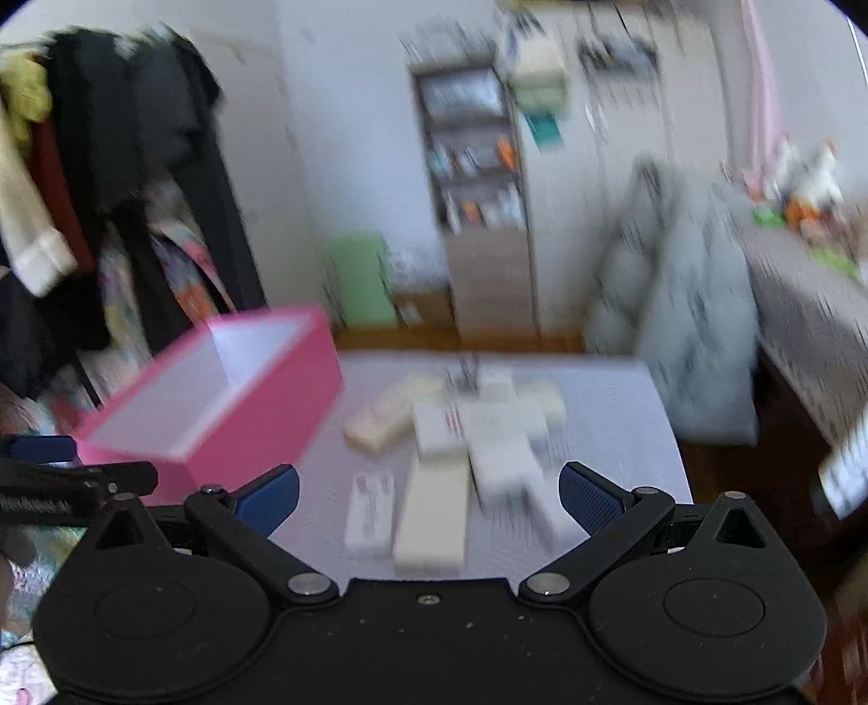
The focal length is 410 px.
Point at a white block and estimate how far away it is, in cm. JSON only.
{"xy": [432, 527], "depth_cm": 29.1}
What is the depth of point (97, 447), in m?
0.278
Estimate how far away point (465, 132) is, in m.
1.854
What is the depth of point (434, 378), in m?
0.518
